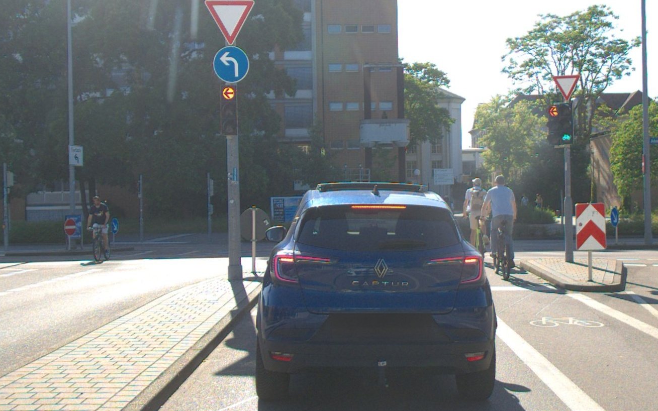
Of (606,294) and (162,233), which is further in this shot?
(162,233)

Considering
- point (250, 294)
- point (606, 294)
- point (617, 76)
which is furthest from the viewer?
point (617, 76)

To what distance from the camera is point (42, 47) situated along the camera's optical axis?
5045cm

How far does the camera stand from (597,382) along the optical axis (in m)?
6.75

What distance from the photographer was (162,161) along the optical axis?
168ft

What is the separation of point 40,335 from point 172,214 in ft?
159

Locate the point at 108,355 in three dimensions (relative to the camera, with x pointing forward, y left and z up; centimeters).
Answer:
(731, 194, -126)

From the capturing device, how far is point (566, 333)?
29.3ft

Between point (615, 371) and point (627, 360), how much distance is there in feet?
1.73

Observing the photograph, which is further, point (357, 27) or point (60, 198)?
point (357, 27)

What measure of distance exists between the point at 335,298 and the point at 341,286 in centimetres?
9

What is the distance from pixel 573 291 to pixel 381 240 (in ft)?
26.4

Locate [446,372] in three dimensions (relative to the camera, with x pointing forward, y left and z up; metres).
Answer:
(5.55, -0.81, -1.09)

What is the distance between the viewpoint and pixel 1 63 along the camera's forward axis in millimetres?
50451

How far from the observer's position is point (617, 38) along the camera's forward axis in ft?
223

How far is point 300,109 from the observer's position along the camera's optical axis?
79.8 meters

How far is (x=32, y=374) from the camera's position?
259 inches

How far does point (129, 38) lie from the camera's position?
164 feet

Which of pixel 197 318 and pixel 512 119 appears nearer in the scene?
pixel 197 318

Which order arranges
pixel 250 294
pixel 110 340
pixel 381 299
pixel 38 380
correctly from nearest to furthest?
pixel 381 299 → pixel 38 380 → pixel 110 340 → pixel 250 294

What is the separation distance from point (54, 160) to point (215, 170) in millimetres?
10008

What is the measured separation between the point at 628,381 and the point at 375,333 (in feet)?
8.13

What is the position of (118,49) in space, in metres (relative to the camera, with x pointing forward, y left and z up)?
(49.90, 12.73, 9.02)
